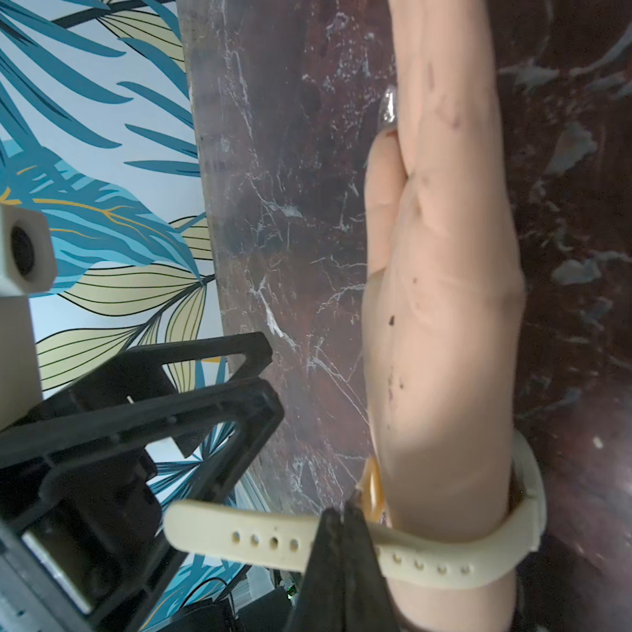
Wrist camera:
In the wrist view, how should the gripper be shifted to sit in line with the strap at (244, 536), in centimeters? Roughly is fine. Write numbers in words. Answer: Three centimetres left / one centimetre down.
How far away does the strap at (244, 536) sit from the point where this was shot, in centimeters? Roughly is fine. Write numbers in words. Answer: Ten centimetres.
